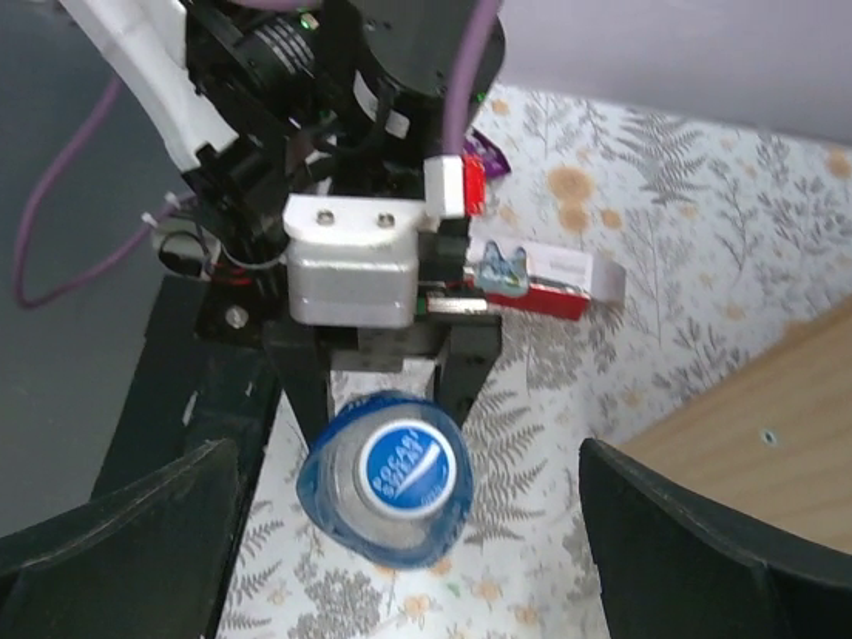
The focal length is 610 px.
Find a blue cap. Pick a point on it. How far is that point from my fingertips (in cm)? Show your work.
Where the fingertips would meet: at (407, 455), depth ≈ 14.9 cm
Blue cap: at (406, 463), depth ≈ 17.7 cm
Ahead = object depth − fingertip depth = 17.7 − 14.9 = 2.8 cm
Right of the fingertips ≈ 0.0 cm
Down from the fingertips ≈ 0.6 cm
Total distance = √(ahead² + right² + down²) = √(2.8² + 0.0² + 0.6²) = 2.9 cm
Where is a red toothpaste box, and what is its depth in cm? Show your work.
Location: (527, 277)
Edge pixels: (538, 312), (552, 245)
Apparent size = √((552 − 538)² + (312 − 245)²) = 68 px
Actual size ≈ 6.0 cm
Distance = focal length × actual size / apparent size = 610 × 6.0 / 68 = 53.8 cm
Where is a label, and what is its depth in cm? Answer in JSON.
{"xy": [397, 127], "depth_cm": 24.0}
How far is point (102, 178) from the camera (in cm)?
58.7
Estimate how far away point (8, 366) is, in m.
0.515
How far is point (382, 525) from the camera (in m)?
0.187
